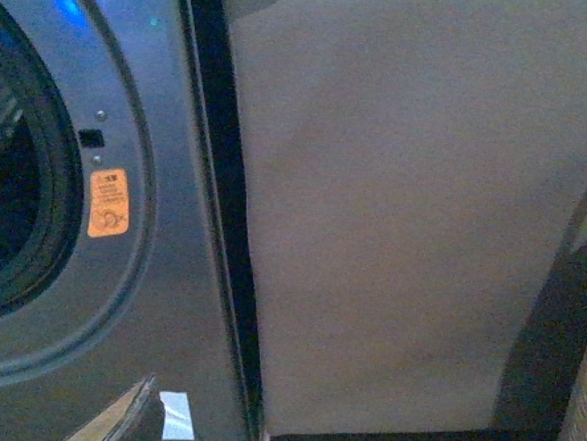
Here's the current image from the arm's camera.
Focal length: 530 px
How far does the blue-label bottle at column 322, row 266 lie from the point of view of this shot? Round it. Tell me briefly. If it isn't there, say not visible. not visible
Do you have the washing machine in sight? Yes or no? yes
